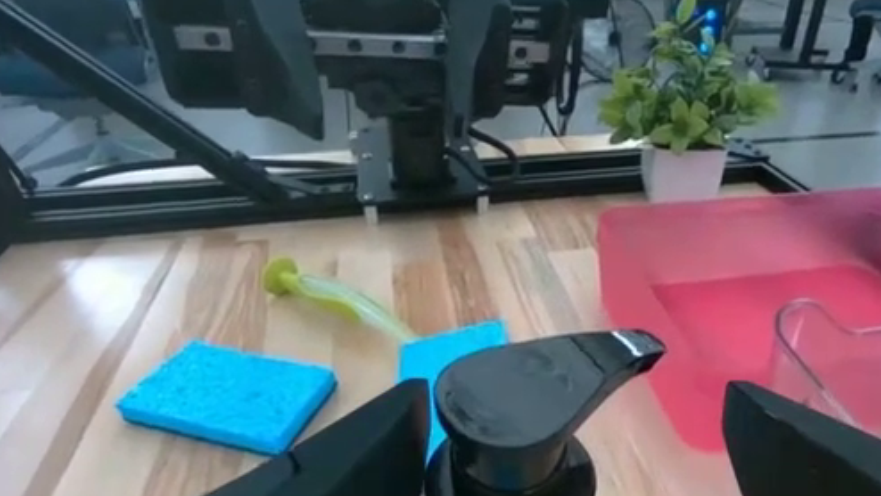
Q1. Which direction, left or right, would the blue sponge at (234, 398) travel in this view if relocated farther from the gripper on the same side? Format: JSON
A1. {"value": "left"}

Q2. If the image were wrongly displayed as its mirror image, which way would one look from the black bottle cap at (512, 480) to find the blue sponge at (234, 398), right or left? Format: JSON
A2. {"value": "right"}

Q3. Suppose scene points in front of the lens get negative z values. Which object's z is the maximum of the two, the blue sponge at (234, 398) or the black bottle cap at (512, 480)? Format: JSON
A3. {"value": "the black bottle cap"}

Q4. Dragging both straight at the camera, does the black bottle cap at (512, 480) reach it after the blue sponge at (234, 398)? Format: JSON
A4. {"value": "no"}

